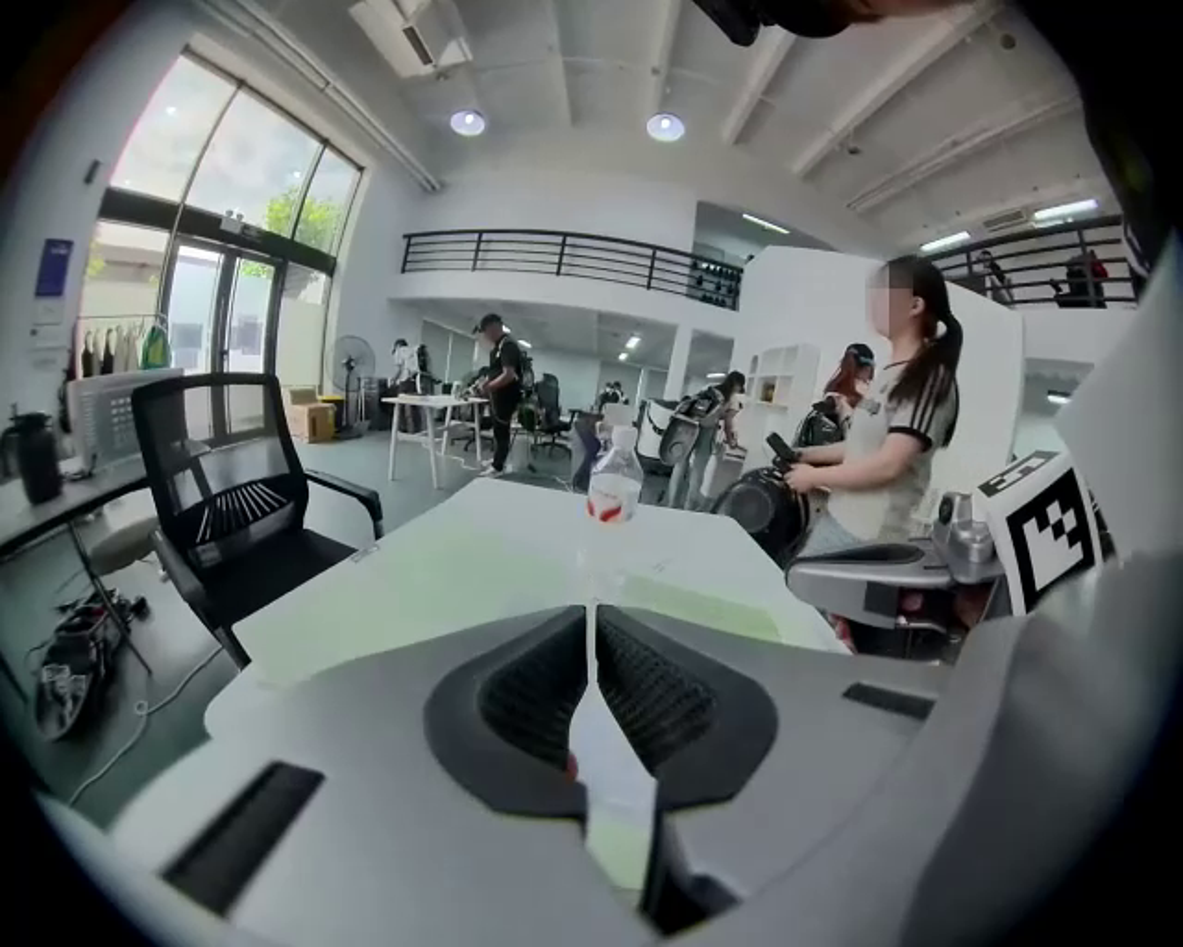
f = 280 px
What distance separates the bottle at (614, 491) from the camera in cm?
approximately 36 centimeters
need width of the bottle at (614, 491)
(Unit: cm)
approximately 7 centimeters
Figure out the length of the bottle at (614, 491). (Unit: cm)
approximately 13 centimeters
